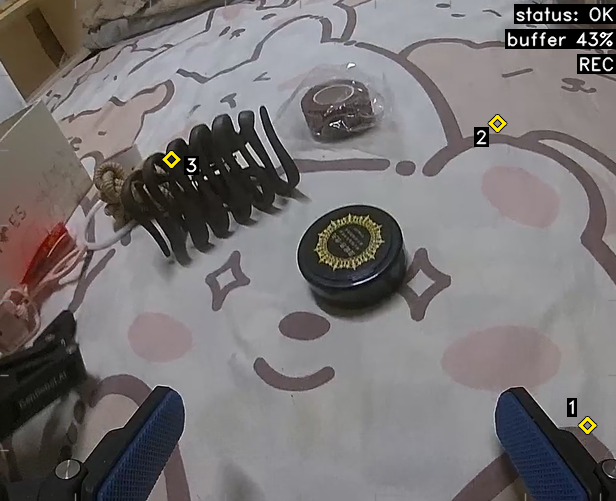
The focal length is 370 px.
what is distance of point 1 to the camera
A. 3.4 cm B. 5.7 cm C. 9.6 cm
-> C. 9.6 cm
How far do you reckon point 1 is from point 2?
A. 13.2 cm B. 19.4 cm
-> B. 19.4 cm
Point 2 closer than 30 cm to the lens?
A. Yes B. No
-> A. Yes
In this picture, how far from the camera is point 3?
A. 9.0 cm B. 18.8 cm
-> B. 18.8 cm
